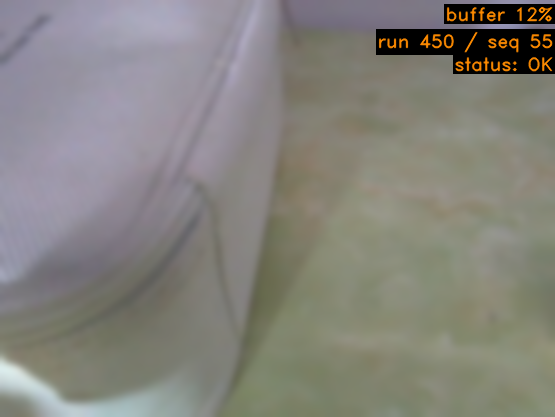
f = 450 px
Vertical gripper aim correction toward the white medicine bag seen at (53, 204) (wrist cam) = Up
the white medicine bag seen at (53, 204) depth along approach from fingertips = 3.0cm
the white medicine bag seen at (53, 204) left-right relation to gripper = Left
